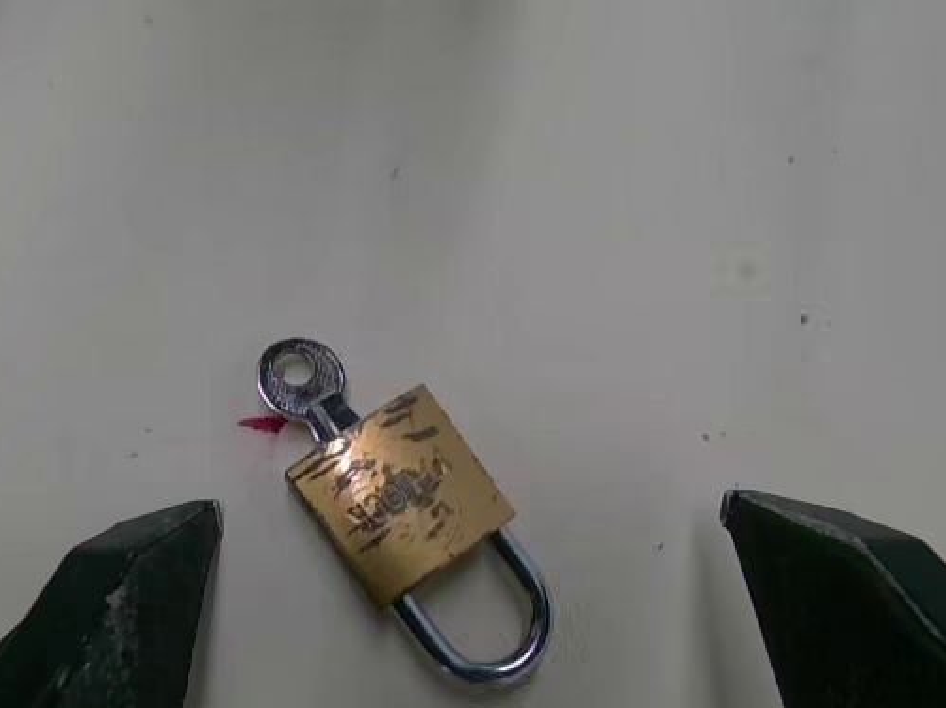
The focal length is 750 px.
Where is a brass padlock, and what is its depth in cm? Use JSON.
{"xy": [394, 484], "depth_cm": 9.9}
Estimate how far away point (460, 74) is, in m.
0.132
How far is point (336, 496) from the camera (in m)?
0.098
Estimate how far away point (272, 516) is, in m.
0.107
